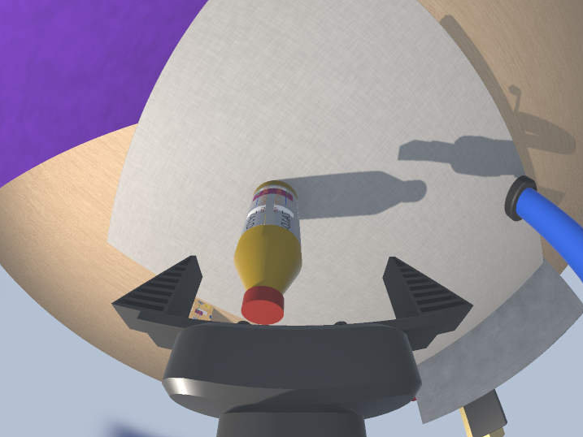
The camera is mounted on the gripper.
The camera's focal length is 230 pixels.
[request] From the camera, how far is the bottle at (269, 251)?
[reply] 17.5 cm
[request] Assess if the spot at (202, 34) is at a larger distance from the camera than the spot at (461, 353). True or false?
[reply] False
[request] So how far away from us is the spot at (453, 387) in this picture?
[reply] 45.7 cm
[request] Find the depth of the spot at (409, 136).
[reply] 25.4 cm
[request] How far away does the spot at (163, 249) sit from the point where this was shot?
[reply] 34.4 cm
[request] What's the depth to the spot at (402, 251)?
[reply] 34.7 cm
[request] Work out how far the spot at (276, 275) is from the camera's viewpoint.
[reply] 16.7 cm
